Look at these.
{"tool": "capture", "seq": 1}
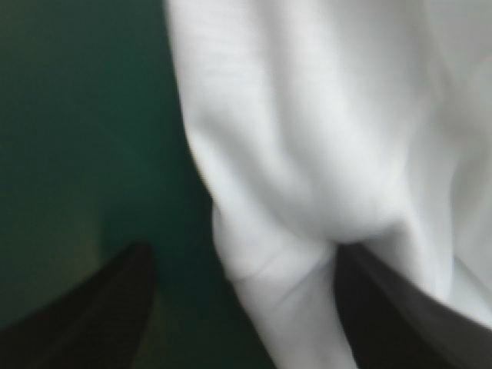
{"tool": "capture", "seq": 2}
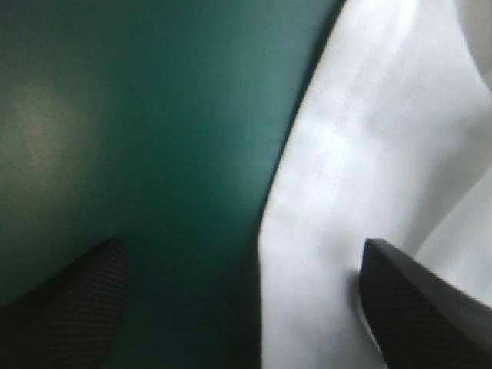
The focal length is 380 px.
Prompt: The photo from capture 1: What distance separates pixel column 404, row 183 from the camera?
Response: 11.9 centimetres

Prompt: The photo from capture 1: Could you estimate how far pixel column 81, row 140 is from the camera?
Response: 12.9 centimetres

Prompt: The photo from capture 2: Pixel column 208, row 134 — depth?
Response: 12.1 centimetres

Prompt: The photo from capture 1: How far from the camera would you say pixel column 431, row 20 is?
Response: 12.1 centimetres

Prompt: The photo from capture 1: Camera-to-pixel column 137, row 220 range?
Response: 13.0 centimetres

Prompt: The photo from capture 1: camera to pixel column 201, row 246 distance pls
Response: 13.0 centimetres

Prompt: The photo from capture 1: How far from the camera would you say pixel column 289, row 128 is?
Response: 11.6 centimetres

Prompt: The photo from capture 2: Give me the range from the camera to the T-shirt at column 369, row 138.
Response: 12.6 centimetres

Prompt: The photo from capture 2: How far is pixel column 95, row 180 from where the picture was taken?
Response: 11.8 centimetres

